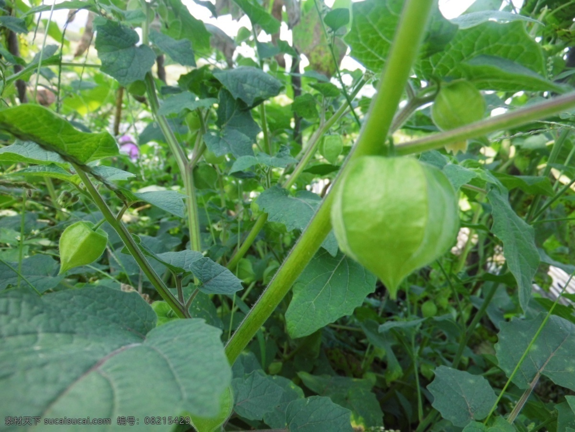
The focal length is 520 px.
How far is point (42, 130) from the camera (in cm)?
13.0
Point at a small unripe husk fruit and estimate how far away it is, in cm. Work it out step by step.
Pixel: (394, 216)
Opposite edges: (345, 172), (439, 256)
Size in the image = sqrt((439 - 345)^2 + (256 - 172)^2) = 126 px
Physical size ≈ 2.8 cm
Depth = focal length * physical size / size in the image = 520 * 2.8 / 126 = 11.6 cm
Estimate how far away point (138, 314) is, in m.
0.142
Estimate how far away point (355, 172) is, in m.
0.117
